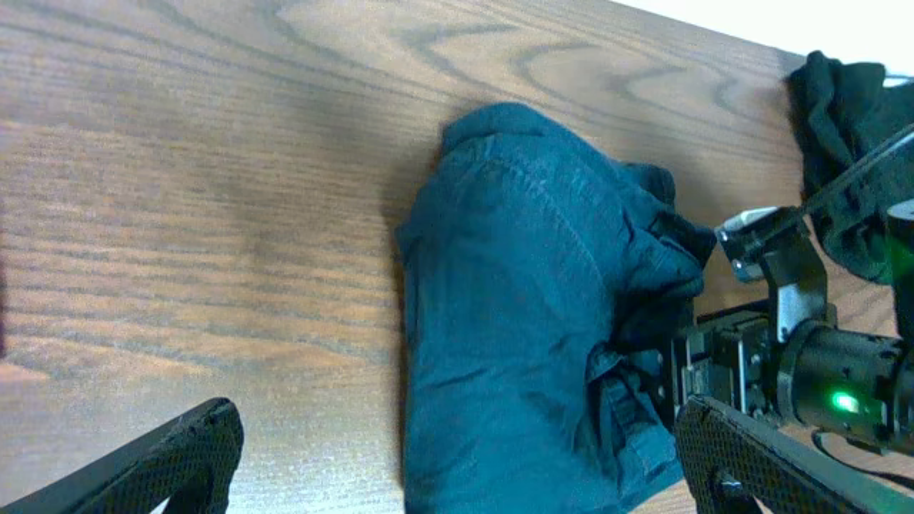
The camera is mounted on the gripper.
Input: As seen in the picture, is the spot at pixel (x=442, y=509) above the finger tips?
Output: No.
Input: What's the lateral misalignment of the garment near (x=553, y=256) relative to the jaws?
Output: Relative to the jaws, the side-to-side position of the garment near (x=553, y=256) is 61 mm right.
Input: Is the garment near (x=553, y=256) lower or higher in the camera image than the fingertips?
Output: The garment near (x=553, y=256) is higher in the camera image.
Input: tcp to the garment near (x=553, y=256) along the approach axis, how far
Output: Looking down the gripper's axis, the fingertips are behind the garment near (x=553, y=256) by 203 mm.
